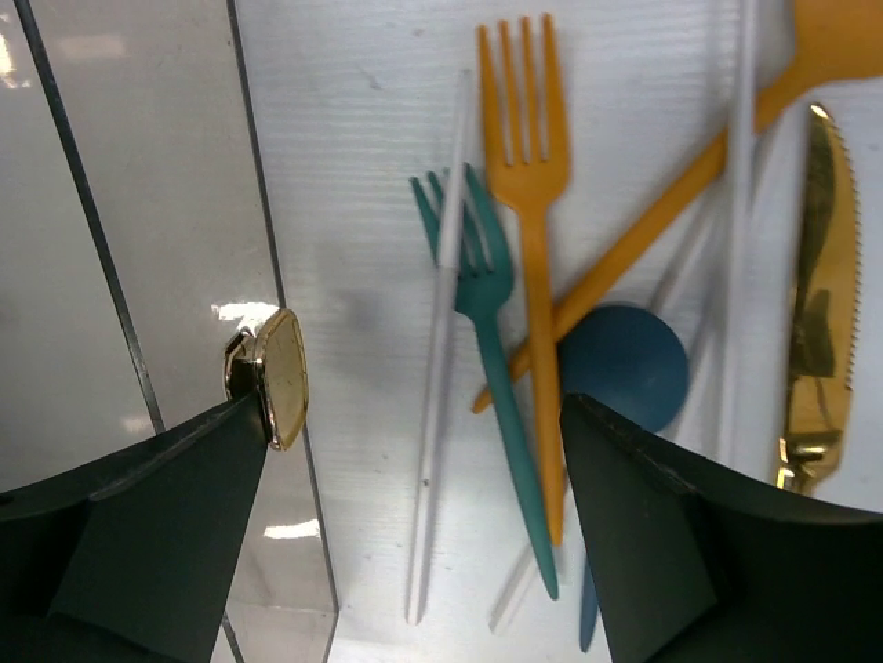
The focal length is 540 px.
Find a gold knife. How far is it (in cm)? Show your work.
Pixel: (822, 276)
Endpoints: (794, 298), (858, 303)
Apparent span = √((858 − 794)² + (303 − 298)²) = 64 px
Physical span ≈ 1.8 cm
Depth = focal length × physical span / apparent span = 540 × 1.8 / 64 = 15.2 cm
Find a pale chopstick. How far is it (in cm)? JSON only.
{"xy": [436, 416], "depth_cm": 19.3}
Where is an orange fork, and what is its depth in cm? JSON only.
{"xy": [530, 209], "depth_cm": 14.9}
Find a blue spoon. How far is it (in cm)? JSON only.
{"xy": [624, 365], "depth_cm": 16.1}
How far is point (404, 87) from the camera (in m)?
0.14
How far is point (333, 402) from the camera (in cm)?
19.7
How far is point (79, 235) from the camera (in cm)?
17.7
